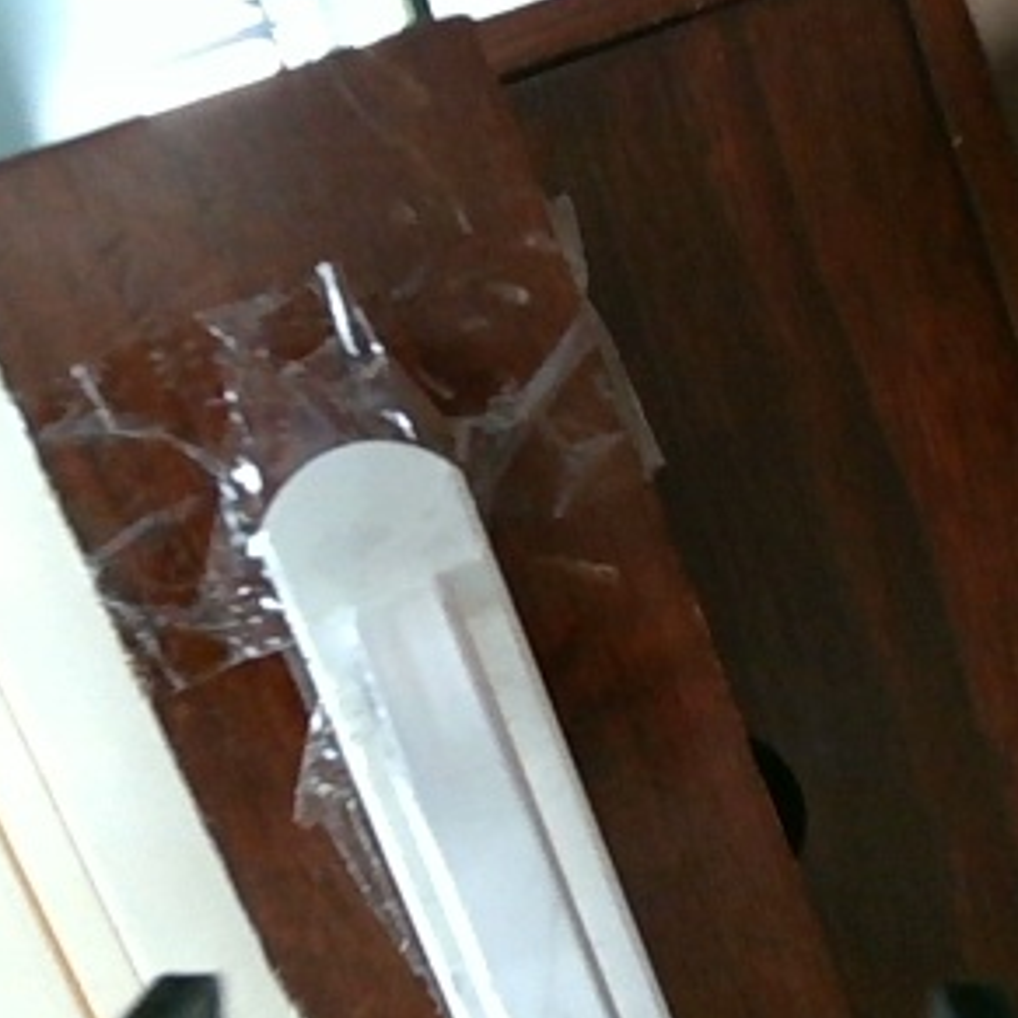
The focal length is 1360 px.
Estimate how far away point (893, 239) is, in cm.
29.7
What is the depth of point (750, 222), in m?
0.291
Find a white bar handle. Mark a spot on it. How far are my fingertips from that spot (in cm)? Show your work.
Where the fingertips would meet: pixel (563, 942), depth ≈ 16.3 cm
White bar handle: pixel (498, 844), depth ≈ 17.7 cm
Ahead = object depth - fingertip depth = 17.7 - 16.3 = 1.4 cm
Right of the fingertips ≈ -0.9 cm
Down from the fingertips ≈ -0.8 cm
Distance = sqrt(ahead^2 + right^2 + down^2) = sqrt(1.4^2 + (-0.9)^2 + (-0.8)^2) = 1.8 cm
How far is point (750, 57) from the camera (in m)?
0.286
